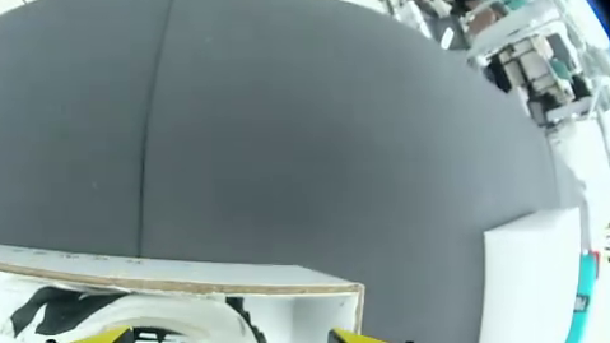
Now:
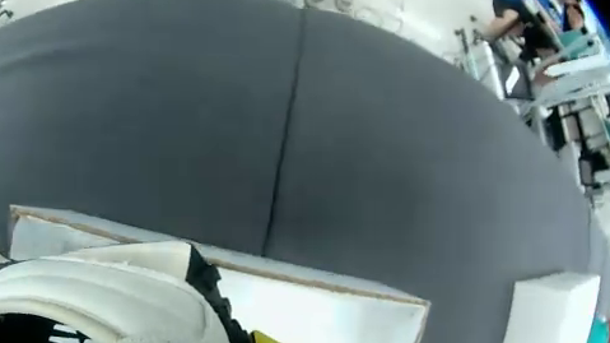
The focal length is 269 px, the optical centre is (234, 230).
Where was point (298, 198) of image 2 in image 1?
[170, 184]
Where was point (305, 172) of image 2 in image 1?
[175, 153]
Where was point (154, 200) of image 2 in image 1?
[26, 218]
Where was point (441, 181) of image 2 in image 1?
[363, 134]
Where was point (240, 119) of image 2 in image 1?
[99, 110]
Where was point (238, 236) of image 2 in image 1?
[109, 242]
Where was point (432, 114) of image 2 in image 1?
[341, 60]
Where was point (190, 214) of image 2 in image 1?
[58, 227]
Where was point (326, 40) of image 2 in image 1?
[200, 5]
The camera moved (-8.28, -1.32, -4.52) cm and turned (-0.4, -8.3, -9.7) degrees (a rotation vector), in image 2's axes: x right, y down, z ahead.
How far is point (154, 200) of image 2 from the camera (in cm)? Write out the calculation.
In image 1: (26, 218)
Lens distortion: too large to triangulate
Estimated depth ~ 28.1 cm
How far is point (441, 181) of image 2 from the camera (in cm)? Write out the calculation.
In image 1: (363, 134)
Lens distortion: too large to triangulate
Estimated depth ~ 27.4 cm
